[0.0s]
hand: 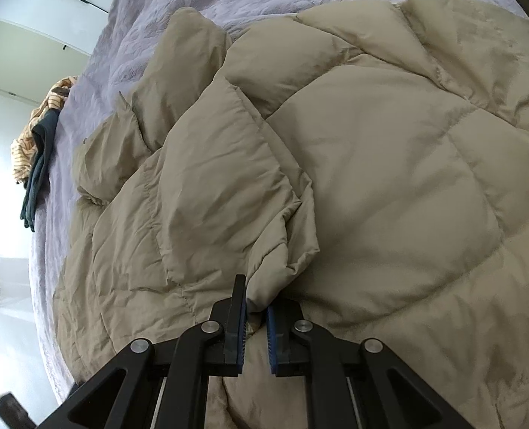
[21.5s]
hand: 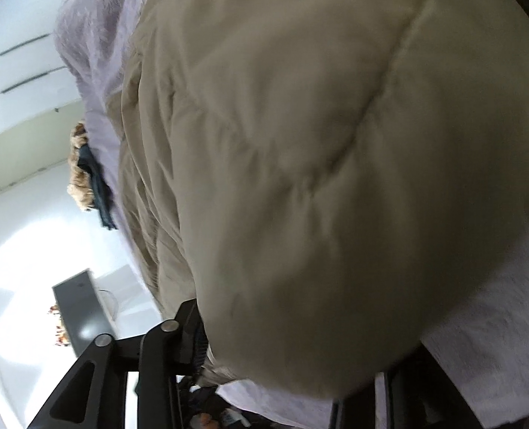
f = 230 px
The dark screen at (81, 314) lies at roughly 121.5 cm from the camera.
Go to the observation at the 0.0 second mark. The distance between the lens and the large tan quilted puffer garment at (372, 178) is 9.0 cm.
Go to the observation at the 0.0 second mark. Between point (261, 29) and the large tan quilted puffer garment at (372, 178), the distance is 14.0 cm.
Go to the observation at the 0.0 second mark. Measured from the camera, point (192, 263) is 11.8 cm away.
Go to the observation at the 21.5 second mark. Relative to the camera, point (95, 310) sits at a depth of 128.8 cm.
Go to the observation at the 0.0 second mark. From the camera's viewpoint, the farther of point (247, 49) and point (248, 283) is point (247, 49).
